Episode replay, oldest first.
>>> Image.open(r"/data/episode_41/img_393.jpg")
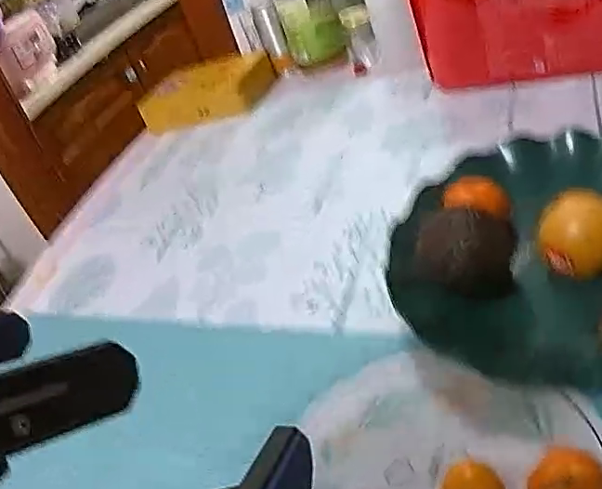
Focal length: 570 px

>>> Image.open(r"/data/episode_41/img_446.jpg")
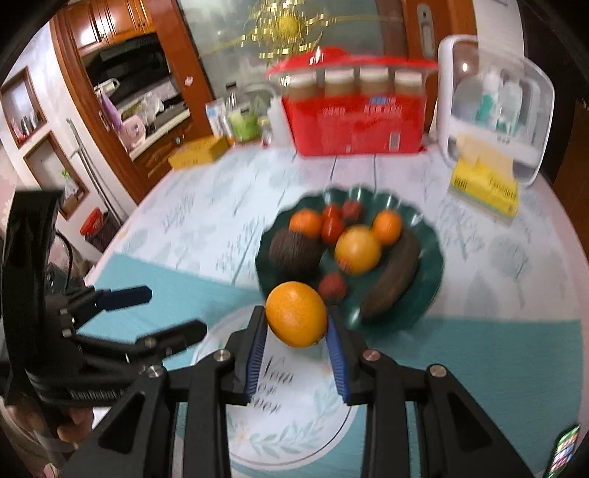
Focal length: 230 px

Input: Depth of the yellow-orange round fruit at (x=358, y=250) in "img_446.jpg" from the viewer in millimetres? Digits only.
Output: 243
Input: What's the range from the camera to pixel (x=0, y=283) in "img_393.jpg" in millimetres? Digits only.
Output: 1557
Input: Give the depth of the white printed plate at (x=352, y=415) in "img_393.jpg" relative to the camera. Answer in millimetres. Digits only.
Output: 334
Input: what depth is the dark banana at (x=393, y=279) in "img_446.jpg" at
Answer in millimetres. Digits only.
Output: 223
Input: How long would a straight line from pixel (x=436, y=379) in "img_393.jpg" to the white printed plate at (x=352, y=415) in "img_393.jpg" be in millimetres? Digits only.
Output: 56
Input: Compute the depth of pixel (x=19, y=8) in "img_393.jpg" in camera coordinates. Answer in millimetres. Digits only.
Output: 1623
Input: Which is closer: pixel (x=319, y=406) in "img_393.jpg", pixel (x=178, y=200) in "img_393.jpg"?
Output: pixel (x=319, y=406) in "img_393.jpg"
